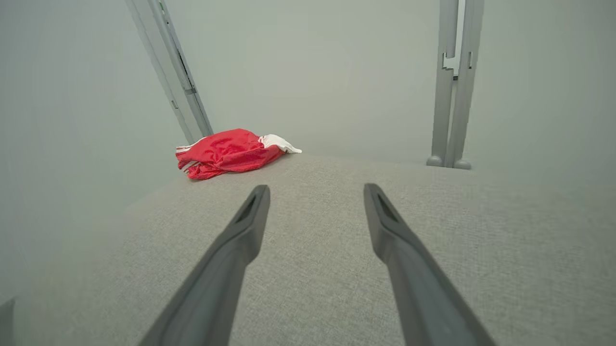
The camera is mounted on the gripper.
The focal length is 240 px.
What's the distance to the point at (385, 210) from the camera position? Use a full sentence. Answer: In this image, the depth of the point at (385, 210) is roughly 0.093 m.
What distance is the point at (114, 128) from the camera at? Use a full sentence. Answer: The scene depth at the point at (114, 128) is 0.847 m.
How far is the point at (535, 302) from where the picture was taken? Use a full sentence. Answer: The z-distance from the camera to the point at (535, 302) is 0.171 m.
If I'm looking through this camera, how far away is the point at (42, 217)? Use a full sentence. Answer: Seen from the camera, the point at (42, 217) lies at a depth of 0.708 m.
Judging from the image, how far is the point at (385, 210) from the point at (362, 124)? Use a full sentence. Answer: The real-world distance between the point at (385, 210) and the point at (362, 124) is approximately 0.668 m.
